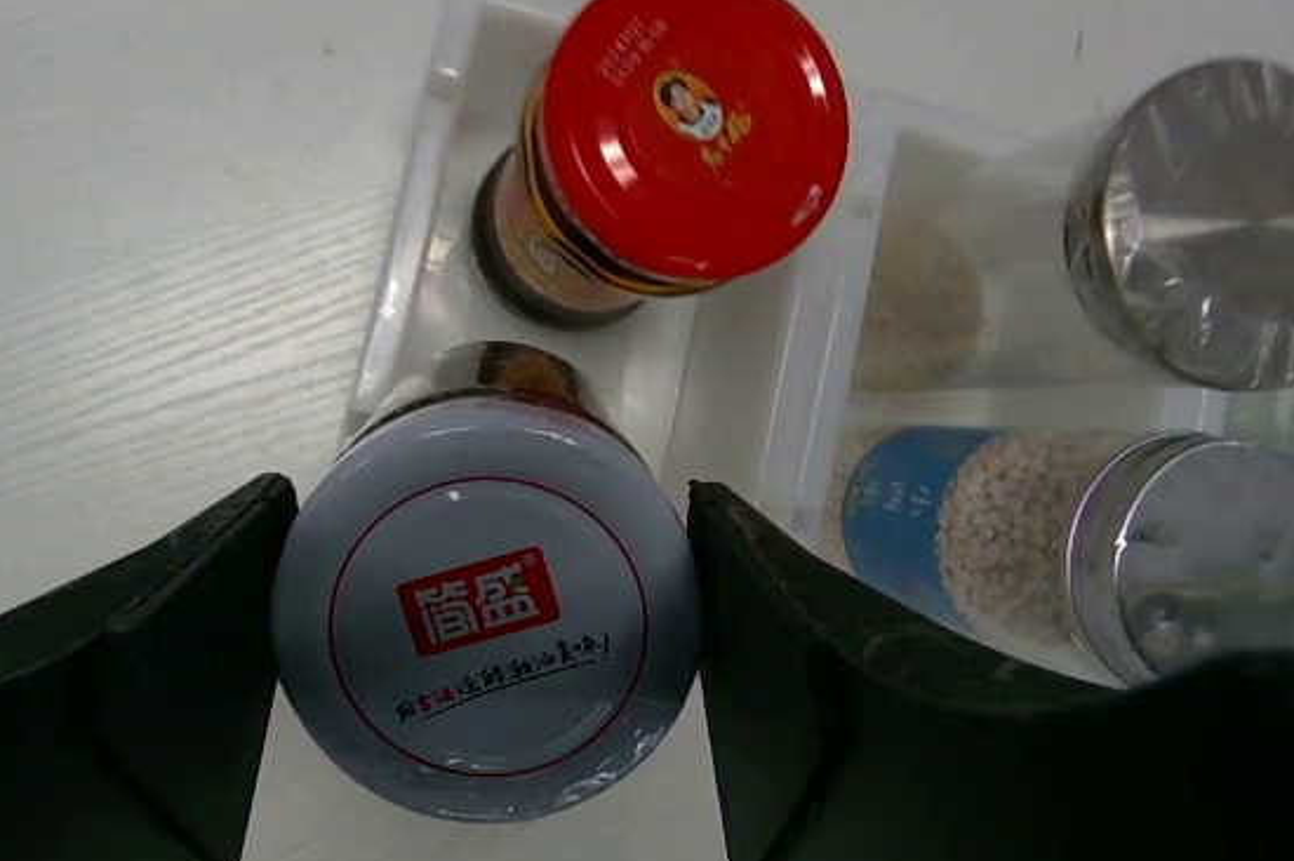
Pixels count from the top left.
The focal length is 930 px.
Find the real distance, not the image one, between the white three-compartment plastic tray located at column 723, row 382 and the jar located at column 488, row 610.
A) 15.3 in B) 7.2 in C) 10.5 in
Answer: B
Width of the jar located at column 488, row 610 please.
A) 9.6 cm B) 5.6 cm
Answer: B
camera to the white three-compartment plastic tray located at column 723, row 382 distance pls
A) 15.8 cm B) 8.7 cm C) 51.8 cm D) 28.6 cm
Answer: D
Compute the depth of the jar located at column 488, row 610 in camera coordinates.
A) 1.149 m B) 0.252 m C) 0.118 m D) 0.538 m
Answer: C
